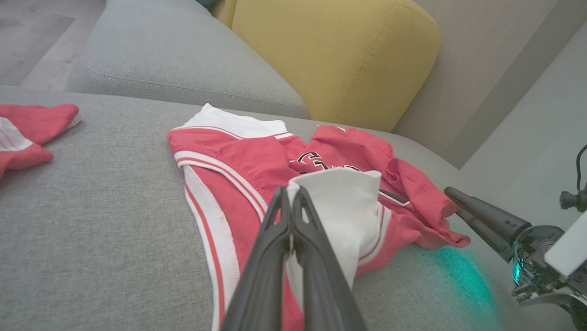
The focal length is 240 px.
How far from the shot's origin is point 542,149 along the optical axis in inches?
28.26

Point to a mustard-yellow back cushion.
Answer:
(338,51)

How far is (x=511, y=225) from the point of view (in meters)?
0.231

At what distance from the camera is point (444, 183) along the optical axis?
45.8 cm

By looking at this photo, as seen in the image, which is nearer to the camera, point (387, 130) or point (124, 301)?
point (124, 301)

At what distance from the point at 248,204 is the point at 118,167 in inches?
4.77

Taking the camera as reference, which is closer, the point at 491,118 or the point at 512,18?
the point at 512,18

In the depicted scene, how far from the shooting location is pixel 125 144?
0.755 feet

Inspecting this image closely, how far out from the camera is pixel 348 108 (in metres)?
0.686

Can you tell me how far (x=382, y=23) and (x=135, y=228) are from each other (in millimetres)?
668

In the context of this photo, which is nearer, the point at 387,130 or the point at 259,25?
the point at 387,130

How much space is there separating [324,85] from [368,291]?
0.619 metres

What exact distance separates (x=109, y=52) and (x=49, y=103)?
0.958 feet

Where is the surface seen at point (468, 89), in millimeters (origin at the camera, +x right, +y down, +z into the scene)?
(505, -220, 680)

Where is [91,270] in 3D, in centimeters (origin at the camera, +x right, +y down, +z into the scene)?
(-12.3, 6.4, 13.5)

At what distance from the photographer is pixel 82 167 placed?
0.190 m

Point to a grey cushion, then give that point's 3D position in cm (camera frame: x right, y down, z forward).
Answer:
(174, 51), at (-28.5, -27.3, 56.2)

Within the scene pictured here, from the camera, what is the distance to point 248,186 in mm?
208

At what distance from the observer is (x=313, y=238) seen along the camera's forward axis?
73mm
